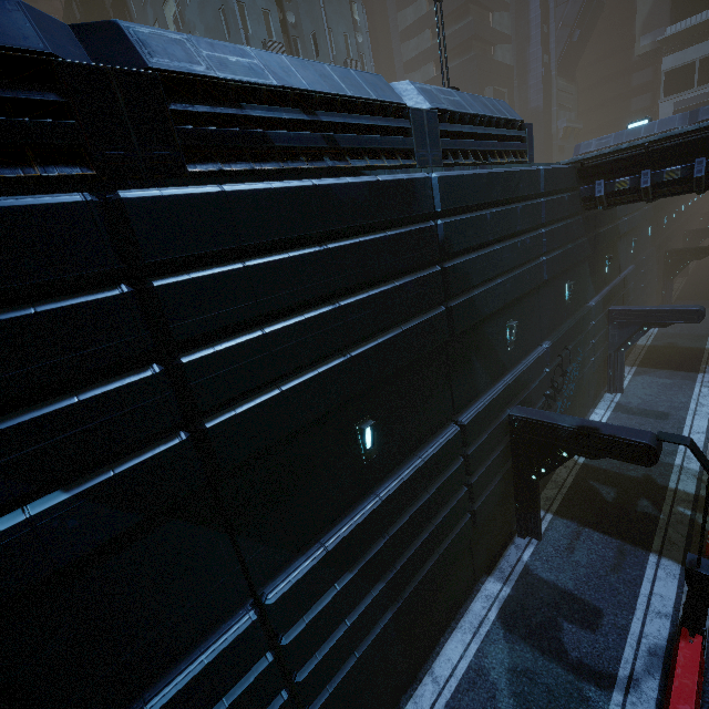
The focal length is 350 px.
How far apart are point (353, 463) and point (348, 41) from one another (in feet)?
90.7

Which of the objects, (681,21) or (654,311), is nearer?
(654,311)

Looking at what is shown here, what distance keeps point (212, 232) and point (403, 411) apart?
5.23 metres

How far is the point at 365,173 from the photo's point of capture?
6660 mm

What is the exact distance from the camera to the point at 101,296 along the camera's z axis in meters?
3.74

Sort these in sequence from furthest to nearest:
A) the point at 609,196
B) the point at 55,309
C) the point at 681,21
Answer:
1. the point at 681,21
2. the point at 609,196
3. the point at 55,309

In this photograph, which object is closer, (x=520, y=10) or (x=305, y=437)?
(x=305, y=437)

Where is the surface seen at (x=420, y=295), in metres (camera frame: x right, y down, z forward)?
(1.39, -1.25, 7.47)

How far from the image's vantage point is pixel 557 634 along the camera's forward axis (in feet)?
31.2

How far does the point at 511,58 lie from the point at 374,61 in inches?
599

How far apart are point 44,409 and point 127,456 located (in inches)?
38.6

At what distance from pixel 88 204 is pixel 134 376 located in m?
1.83

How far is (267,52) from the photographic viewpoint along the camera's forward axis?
19.0 ft

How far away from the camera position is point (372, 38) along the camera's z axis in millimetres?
38344

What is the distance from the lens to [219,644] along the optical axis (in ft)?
16.8

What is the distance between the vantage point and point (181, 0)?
66.3 ft

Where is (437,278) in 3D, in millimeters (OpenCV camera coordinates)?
(1822, -1676, 7828)

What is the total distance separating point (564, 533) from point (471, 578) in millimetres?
4011

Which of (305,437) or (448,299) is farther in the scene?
(448,299)

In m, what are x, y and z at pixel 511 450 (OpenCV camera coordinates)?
(5.06, 3.10, 11.45)

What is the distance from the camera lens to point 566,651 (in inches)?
359

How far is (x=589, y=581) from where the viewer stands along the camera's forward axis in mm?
10641

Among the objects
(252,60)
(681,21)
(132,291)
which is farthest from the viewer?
(681,21)
